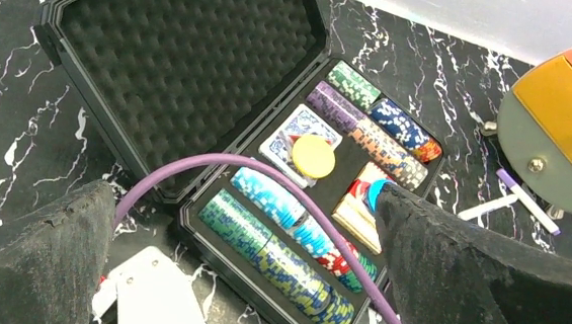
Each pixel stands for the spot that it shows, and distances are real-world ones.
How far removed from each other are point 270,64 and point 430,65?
345 mm

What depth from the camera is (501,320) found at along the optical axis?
0.080 metres

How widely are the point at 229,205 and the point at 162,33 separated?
0.591 feet

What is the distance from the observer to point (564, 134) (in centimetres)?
61.6

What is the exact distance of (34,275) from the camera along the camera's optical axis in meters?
0.091

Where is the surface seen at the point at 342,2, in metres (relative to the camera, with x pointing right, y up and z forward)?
(0.095, 0.270, 0.736)

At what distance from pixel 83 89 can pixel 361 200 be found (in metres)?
0.310

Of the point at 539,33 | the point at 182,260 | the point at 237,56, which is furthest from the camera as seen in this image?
the point at 539,33

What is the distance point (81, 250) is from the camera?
0.117 meters

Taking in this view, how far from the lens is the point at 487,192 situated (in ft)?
2.224

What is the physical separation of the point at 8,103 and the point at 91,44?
6.37 inches

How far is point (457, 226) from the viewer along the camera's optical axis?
10.6 cm

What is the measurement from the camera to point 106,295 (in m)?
0.286

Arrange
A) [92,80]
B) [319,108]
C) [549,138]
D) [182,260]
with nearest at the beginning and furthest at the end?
1. [92,80]
2. [182,260]
3. [319,108]
4. [549,138]

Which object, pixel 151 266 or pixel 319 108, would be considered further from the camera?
pixel 319 108

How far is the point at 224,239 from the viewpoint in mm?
427

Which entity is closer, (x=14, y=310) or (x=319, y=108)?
(x=14, y=310)

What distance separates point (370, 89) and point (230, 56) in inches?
7.65

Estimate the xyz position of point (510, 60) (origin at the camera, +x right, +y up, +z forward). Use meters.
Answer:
(0.426, 0.194, 0.855)

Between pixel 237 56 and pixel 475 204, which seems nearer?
pixel 237 56

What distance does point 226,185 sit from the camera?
0.453 m

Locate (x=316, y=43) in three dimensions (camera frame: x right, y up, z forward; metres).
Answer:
(0.041, 0.162, 0.593)

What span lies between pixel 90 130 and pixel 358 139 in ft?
1.030
